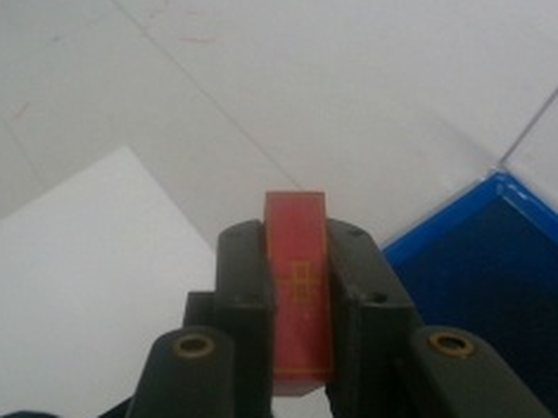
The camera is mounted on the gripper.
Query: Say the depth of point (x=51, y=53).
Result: It's about 11.3in away.
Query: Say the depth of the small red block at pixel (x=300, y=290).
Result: It's about 3.6in away.
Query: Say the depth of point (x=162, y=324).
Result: It's about 7.7in away.
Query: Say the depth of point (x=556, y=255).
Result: It's about 7.5in away.
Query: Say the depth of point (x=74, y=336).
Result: It's about 7.6in away.
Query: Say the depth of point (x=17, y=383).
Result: It's about 7.2in away.
